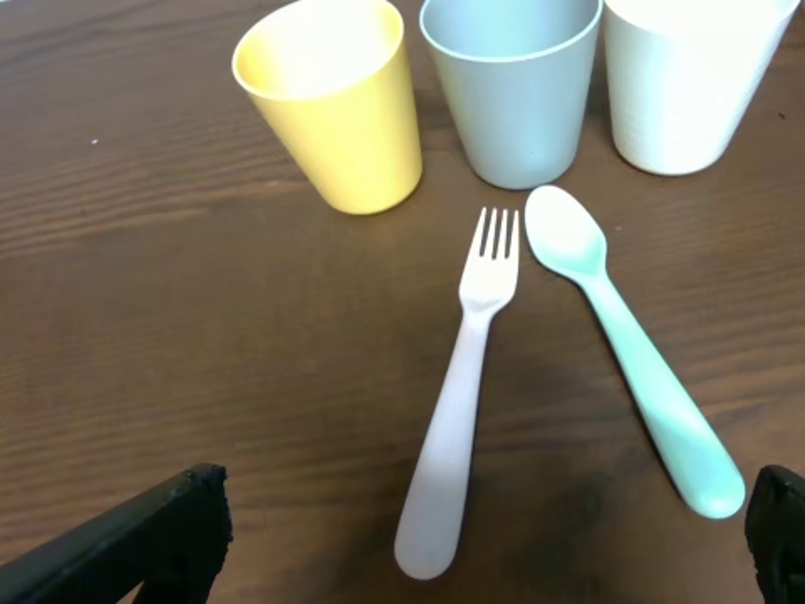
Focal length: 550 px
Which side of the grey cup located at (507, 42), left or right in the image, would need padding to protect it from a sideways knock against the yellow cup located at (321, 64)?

left

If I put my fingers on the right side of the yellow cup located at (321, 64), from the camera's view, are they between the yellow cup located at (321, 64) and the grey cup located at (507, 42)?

yes

